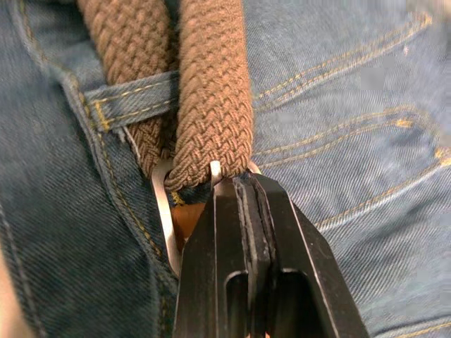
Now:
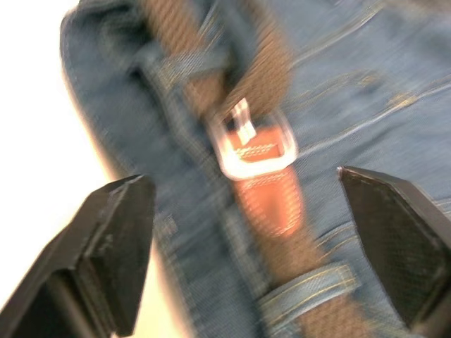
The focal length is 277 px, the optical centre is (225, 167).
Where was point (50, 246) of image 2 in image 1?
on the gripper
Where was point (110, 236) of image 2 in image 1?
on the gripper
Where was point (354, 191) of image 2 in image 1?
on the gripper
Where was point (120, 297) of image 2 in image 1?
on the gripper
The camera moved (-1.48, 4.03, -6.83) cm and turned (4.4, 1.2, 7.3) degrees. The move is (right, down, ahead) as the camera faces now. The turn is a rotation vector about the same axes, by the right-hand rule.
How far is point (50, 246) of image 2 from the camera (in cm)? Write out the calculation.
Same point in image 1: it moves with the camera, so can't triangulate
Depth by eye: about 6.0 cm
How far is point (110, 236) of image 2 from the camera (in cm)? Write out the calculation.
Same point in image 1: it moves with the camera, so can't triangulate
Depth by eye: about 6.3 cm
